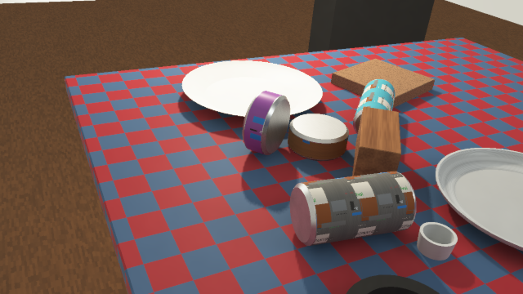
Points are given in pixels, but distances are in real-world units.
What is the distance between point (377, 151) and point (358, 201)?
Approx. 109 millimetres
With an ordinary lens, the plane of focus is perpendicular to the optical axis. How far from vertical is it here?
Approx. 30°
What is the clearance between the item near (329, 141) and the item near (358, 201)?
Approx. 104 millimetres
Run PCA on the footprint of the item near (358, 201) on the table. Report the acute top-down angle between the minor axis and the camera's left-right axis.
Approx. 70°
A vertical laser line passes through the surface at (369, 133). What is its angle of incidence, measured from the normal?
Approx. 0°
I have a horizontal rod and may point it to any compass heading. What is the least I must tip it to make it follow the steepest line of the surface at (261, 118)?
Approx. 57°
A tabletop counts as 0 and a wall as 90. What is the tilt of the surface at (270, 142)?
Approx. 90°
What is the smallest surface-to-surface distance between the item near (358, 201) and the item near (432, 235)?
Approx. 9 millimetres
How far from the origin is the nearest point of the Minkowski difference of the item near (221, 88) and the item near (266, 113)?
Approx. 13 millimetres
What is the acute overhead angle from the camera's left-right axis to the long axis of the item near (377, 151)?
Approx. 77°
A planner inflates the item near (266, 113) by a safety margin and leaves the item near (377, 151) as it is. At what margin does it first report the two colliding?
Approx. 99 millimetres
